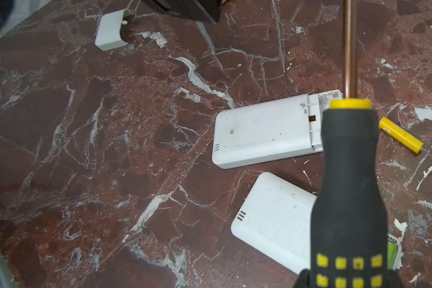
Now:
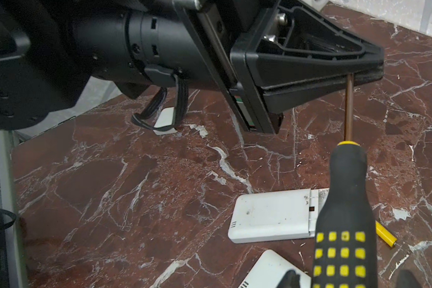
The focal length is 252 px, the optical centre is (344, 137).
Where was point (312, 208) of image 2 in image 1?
[312, 118]
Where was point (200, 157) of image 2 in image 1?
[163, 73]
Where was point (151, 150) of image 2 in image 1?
[100, 71]
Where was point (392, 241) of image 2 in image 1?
[418, 146]
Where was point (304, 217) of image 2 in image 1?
[304, 129]
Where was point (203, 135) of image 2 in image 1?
[162, 44]
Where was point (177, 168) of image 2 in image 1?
[137, 88]
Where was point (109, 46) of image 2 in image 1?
out of view
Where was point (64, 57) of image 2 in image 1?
out of view
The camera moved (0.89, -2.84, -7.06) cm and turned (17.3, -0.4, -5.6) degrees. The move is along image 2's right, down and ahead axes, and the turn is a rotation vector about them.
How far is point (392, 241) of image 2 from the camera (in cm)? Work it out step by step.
In image 1: (418, 146)
Lens distortion: small, but non-square pixels can throw off triangulation
Depth by eye: about 27.5 cm
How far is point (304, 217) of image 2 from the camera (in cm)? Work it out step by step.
In image 1: (304, 129)
Lens distortion: small, but non-square pixels can throw off triangulation
Depth by eye: about 28.9 cm
